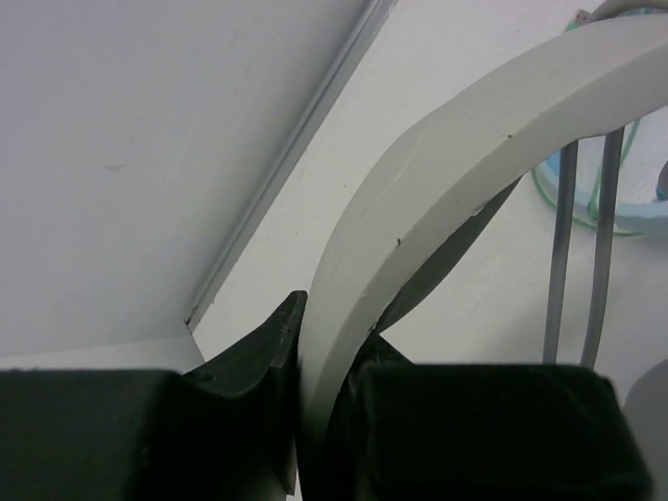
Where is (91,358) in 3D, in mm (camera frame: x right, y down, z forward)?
(-431, 180, 709)

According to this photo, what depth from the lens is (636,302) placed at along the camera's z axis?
1.125ft

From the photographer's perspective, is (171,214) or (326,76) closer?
(326,76)

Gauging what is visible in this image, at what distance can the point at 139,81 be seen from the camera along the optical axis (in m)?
0.478

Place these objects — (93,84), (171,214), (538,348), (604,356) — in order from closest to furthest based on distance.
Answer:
1. (604,356)
2. (538,348)
3. (93,84)
4. (171,214)

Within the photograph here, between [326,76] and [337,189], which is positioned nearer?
[337,189]

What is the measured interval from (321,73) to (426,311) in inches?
15.09

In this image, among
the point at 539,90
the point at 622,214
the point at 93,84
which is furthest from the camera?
the point at 93,84

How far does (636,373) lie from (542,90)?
0.370m

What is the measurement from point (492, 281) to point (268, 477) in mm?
387

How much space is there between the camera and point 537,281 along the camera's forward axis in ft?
1.288

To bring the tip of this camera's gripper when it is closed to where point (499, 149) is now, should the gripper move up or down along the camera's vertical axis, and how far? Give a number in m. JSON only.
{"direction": "up", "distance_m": 0.034}

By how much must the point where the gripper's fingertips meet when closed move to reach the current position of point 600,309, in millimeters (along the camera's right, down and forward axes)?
(236, 30, 203)

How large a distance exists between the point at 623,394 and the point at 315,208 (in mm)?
405

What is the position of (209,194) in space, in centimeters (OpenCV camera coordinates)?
(-20.4, -9.8, 65.0)

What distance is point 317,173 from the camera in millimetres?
577

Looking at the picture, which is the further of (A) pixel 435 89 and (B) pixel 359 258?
(A) pixel 435 89

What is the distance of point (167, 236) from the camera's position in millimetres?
660

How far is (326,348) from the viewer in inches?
3.18

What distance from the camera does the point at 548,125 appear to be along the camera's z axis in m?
0.065

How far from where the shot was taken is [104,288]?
2.173 ft

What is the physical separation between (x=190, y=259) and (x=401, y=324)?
421 mm

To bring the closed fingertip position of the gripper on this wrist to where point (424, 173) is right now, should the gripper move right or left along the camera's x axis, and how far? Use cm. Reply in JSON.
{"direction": "right", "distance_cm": 2.2}

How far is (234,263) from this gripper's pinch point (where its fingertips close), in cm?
56.4

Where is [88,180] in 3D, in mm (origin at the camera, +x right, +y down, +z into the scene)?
(-323, -99, 525)

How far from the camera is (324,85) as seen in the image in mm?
596

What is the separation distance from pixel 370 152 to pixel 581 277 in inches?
11.07
